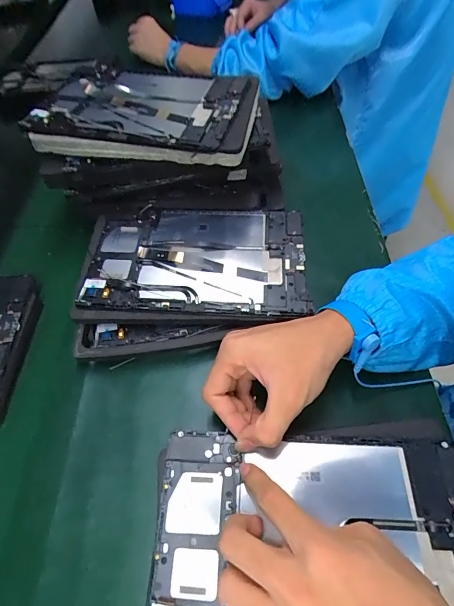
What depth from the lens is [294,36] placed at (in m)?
0.554

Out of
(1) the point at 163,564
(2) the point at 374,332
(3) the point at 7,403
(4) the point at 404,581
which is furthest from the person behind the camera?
(3) the point at 7,403

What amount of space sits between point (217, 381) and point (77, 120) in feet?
1.101

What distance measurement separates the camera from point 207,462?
0.296 metres

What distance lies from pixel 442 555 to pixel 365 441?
0.086 metres

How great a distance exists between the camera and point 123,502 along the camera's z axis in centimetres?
30.9

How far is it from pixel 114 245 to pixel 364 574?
0.372 m

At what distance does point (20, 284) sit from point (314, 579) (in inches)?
16.16

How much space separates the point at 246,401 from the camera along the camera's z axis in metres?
0.335

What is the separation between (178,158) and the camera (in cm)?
37.9

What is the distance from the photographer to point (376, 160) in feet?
2.526

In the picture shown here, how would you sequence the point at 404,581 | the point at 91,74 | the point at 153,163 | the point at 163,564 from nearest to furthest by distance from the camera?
the point at 404,581 < the point at 163,564 < the point at 153,163 < the point at 91,74

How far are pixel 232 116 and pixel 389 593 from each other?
42.3 cm

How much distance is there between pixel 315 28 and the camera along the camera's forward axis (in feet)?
1.819

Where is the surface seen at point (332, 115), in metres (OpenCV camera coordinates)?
(0.206, -0.368, 0.689)

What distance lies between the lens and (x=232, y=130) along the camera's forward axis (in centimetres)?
38.0

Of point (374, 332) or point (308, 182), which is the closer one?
point (374, 332)

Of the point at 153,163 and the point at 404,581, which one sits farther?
the point at 153,163

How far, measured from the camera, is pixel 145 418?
34.6cm

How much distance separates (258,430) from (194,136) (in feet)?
0.970

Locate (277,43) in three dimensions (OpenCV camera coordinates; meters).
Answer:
(0.081, -0.419, 0.568)

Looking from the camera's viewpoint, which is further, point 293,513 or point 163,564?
point 163,564

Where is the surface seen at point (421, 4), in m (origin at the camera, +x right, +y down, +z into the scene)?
(0.307, -0.472, 0.556)
